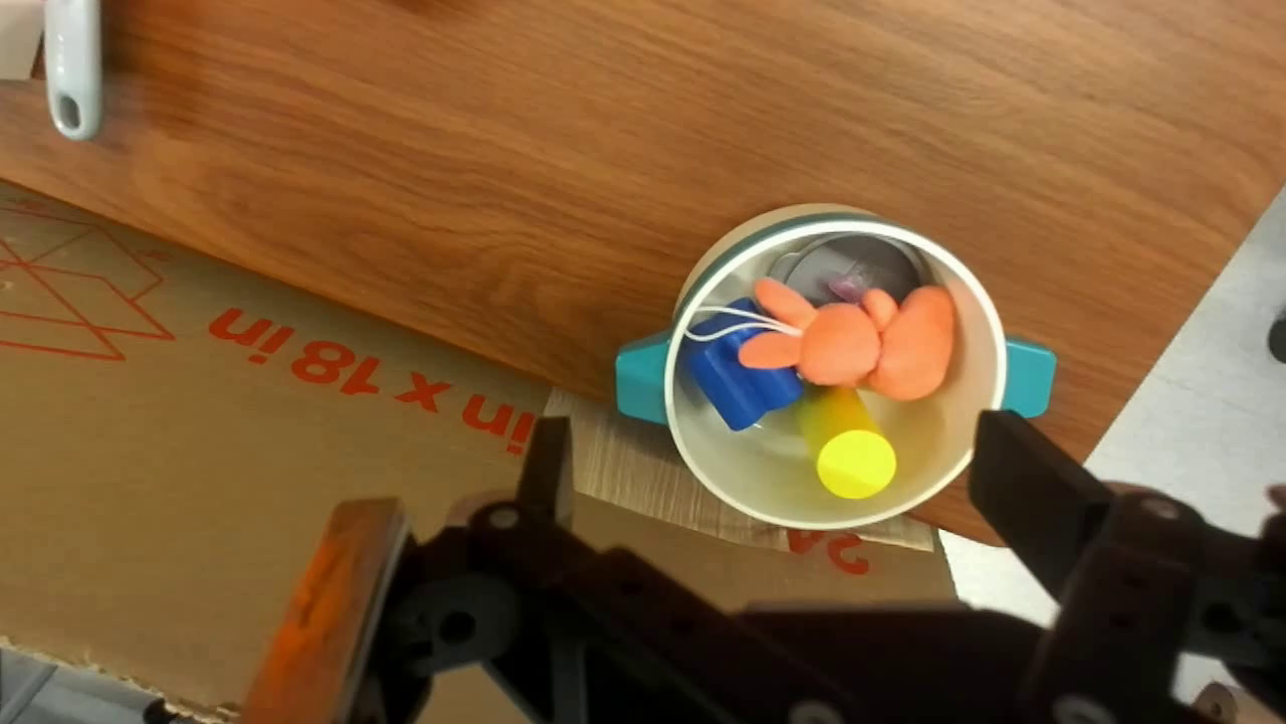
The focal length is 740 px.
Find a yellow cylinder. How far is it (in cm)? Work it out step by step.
Position in the image: (856, 466)
Edge pixels: (814, 397), (875, 494)
Size in pixels = √((875 - 814)² + (494 - 397)²) = 115 px
Actual size ≈ 4.7 cm
Distance from the camera = focal length × actual size / size in pixels = 740 × 4.7 / 115 = 30.2 cm
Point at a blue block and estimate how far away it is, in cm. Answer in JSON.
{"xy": [737, 376], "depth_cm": 29.8}
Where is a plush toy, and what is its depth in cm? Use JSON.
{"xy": [843, 347], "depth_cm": 28.8}
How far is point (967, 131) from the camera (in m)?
0.30
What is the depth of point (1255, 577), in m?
0.11
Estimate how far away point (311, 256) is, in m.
0.34
